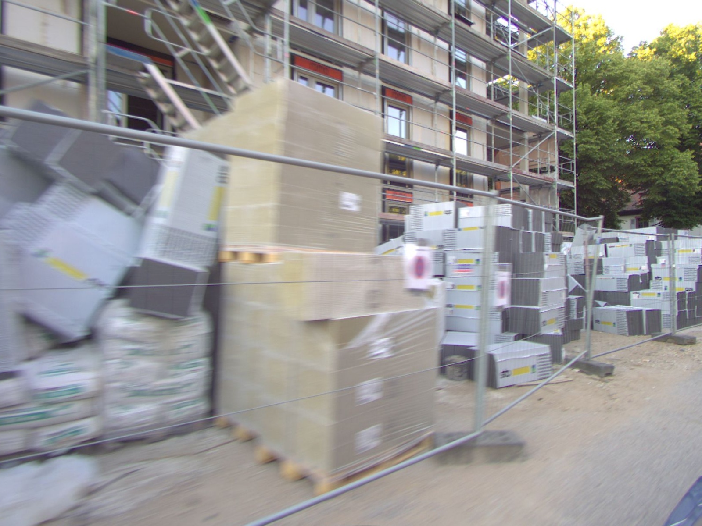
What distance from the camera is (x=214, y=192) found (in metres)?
3.96

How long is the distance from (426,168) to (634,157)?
64.4ft

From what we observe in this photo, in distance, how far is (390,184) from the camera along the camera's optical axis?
1271cm

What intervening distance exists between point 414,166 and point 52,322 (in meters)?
11.2

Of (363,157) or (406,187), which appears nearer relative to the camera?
(363,157)

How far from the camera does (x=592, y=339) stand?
27.1 feet

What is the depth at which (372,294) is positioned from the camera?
2998mm

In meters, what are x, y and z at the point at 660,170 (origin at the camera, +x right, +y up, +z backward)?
(18.31, 5.26, -25.06)

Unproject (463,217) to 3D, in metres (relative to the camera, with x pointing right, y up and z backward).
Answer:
(2.03, 0.79, -7.75)

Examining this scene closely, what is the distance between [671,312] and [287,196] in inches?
391

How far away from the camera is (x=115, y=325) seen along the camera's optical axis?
3.52m

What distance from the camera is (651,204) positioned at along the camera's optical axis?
33817 millimetres

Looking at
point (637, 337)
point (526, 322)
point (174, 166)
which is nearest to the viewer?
point (174, 166)

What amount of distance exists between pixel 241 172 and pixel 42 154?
1897mm

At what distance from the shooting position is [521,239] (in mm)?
7449

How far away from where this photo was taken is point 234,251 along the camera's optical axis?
4.08 meters

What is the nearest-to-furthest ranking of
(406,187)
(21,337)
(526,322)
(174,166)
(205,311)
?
1. (21,337)
2. (174,166)
3. (205,311)
4. (526,322)
5. (406,187)

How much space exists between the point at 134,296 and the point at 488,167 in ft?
43.3

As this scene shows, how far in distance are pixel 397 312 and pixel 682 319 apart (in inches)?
305

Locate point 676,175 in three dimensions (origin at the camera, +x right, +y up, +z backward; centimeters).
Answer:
(1848, 482, -2397)

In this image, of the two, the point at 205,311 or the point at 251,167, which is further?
the point at 205,311

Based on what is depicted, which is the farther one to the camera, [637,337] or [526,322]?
[637,337]

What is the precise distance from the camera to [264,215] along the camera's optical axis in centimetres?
361
